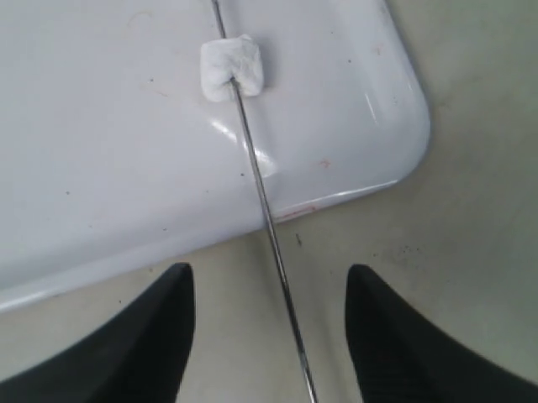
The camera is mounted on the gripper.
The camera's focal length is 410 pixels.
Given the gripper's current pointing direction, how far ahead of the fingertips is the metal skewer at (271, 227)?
About 1.6 inches.
